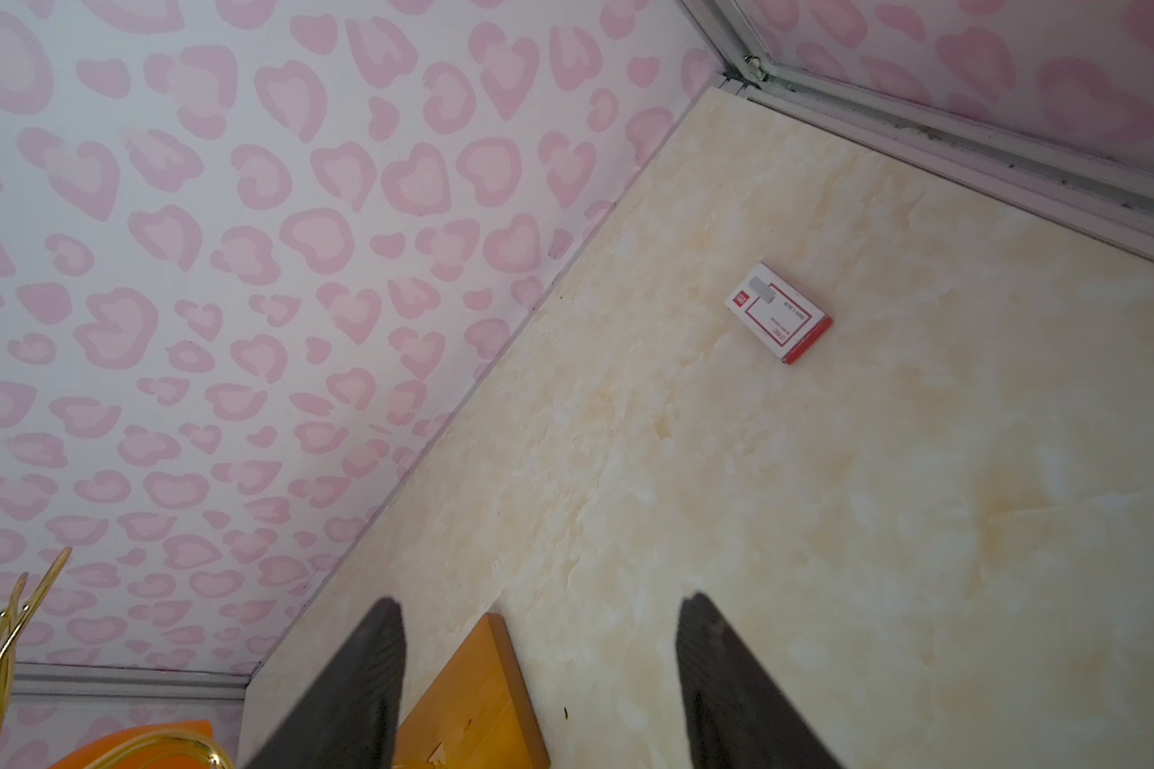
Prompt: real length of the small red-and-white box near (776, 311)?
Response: 2.7 inches.

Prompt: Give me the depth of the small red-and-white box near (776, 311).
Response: 14.2 inches.

